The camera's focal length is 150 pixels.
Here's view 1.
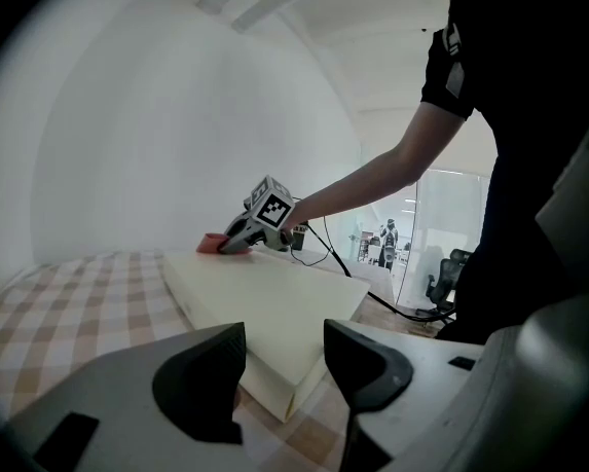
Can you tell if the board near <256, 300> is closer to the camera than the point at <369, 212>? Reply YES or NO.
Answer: YES.
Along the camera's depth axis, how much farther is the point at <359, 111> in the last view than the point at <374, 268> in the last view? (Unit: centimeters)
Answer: About 156.7 centimetres.
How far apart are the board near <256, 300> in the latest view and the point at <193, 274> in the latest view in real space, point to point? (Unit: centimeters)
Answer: About 9.2 centimetres.
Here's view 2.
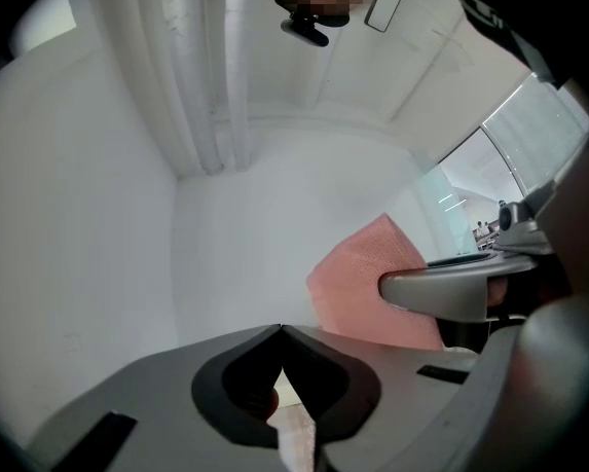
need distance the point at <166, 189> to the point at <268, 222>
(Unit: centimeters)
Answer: About 71.5 centimetres.
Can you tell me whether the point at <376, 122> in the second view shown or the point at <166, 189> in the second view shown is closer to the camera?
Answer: The point at <166, 189> in the second view shown.
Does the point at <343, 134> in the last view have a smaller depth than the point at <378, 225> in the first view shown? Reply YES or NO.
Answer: YES.
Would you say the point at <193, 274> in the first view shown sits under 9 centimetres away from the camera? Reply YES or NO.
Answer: NO.
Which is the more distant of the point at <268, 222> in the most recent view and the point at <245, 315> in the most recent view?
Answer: The point at <268, 222> in the most recent view.
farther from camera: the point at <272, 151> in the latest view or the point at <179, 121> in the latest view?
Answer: The point at <272, 151> in the latest view.
